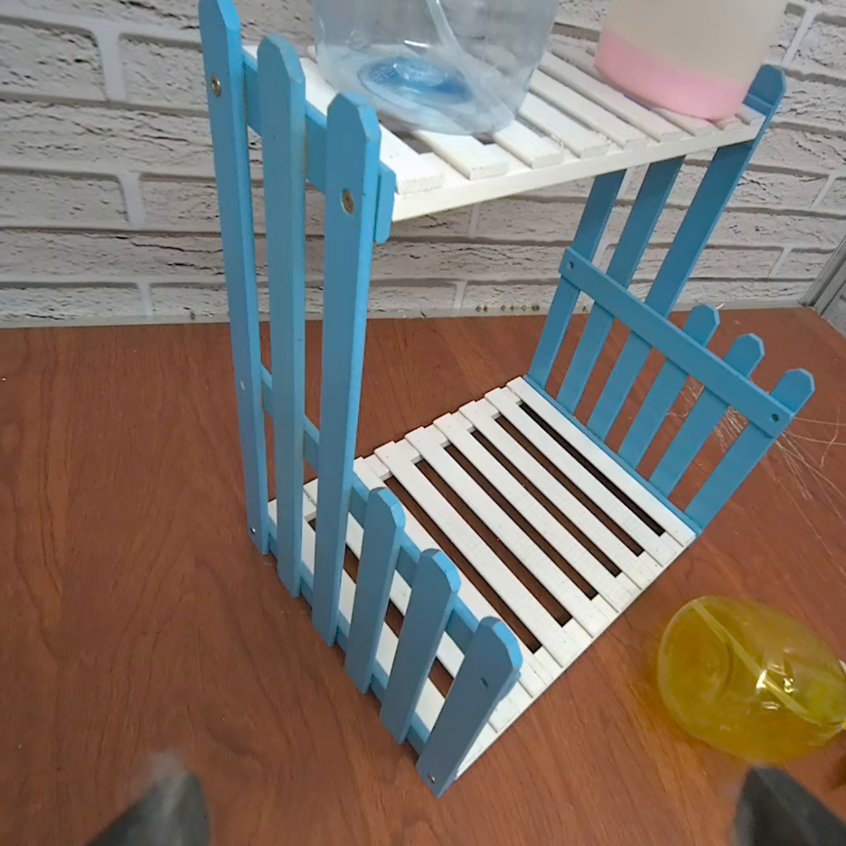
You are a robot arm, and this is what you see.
hand lateral shift for the shelf rack at (284,296) (inches; use signs: + is right): -3.1
TCP to the shelf rack at (284,296) along tool axis (inches): 6.8
